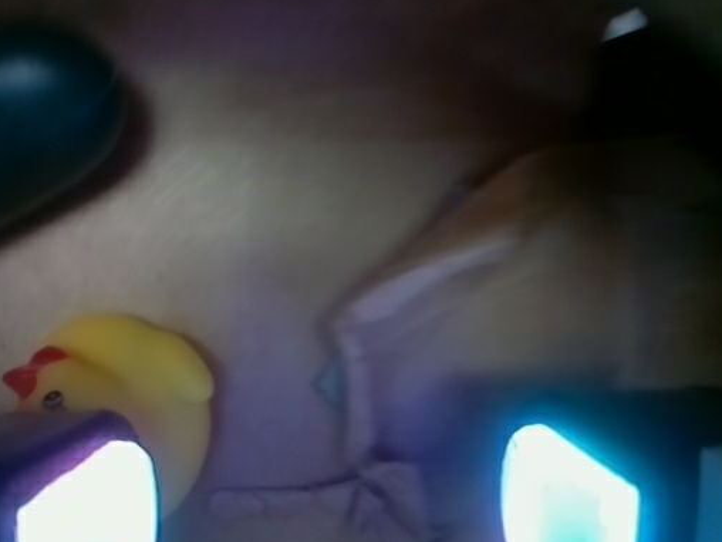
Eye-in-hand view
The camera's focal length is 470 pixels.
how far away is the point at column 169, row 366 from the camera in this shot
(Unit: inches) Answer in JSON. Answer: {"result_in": 3}
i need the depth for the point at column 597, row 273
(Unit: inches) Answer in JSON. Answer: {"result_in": 3}
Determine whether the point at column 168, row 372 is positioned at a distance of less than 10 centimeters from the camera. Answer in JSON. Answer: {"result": true}
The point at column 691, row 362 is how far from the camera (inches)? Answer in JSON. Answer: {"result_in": 4}
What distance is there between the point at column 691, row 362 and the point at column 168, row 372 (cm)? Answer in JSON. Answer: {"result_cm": 10}
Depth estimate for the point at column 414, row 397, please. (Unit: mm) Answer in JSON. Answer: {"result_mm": 84}
